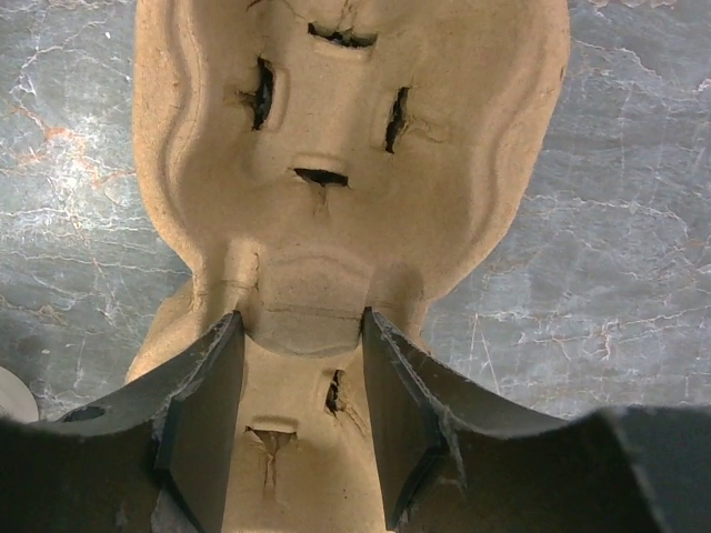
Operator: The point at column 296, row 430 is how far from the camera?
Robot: Estimated at 19.0 cm.
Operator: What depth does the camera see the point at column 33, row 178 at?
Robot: 19.1 cm, roughly.
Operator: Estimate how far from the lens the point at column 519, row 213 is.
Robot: It's about 22.7 cm away.
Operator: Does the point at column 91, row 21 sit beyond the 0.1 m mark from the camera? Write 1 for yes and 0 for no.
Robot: 1
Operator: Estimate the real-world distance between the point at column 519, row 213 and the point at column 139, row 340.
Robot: They're about 18.9 cm apart.
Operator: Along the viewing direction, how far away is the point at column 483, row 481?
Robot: 5.4 cm, roughly.
